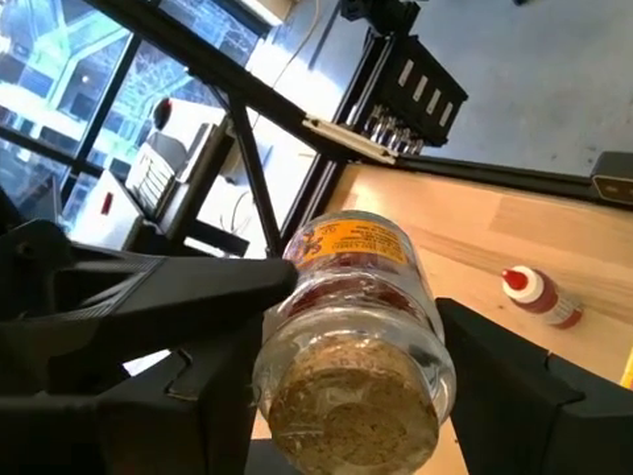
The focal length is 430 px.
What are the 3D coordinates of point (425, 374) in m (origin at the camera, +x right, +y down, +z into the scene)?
(0.020, 0.025, 0.078)

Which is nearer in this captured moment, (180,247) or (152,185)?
(180,247)

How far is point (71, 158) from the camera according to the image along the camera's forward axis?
112.71 inches

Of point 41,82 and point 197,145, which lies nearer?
point 197,145

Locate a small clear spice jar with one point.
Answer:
(356, 331)

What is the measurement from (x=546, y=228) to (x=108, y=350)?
0.45 metres

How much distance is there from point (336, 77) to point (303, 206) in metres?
2.02

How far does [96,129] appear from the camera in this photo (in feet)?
9.58

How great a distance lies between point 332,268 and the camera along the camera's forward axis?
9.5 cm

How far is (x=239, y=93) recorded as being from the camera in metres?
0.60

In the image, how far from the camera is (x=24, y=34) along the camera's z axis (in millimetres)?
2660

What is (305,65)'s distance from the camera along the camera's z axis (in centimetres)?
292.1

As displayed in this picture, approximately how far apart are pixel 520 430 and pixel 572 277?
1.334ft

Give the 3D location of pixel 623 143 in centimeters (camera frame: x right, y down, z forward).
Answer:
(87.0, -26.8, 122.0)

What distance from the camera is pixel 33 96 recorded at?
8.963 feet

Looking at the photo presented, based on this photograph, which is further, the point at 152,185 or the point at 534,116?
the point at 534,116

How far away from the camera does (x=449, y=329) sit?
0.09 m

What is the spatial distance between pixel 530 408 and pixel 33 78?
3.42m
